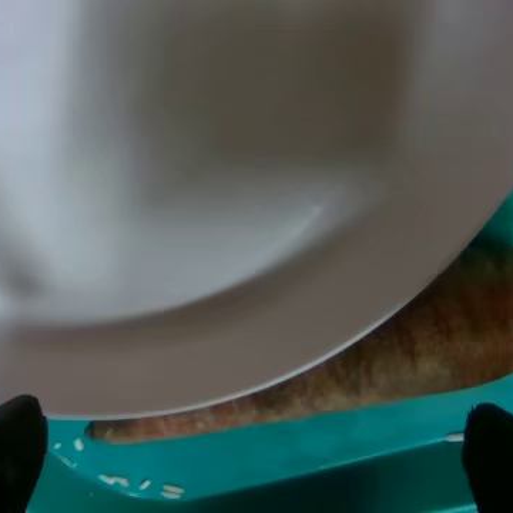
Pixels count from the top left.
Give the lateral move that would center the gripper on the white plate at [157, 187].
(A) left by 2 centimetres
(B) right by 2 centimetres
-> A
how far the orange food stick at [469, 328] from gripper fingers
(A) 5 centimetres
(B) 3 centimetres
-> A
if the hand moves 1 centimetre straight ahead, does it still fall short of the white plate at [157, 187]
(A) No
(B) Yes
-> B
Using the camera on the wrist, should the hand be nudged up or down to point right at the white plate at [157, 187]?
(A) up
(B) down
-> A
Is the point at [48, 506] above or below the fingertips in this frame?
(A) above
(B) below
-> B
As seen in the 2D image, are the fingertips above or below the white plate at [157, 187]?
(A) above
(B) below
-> B
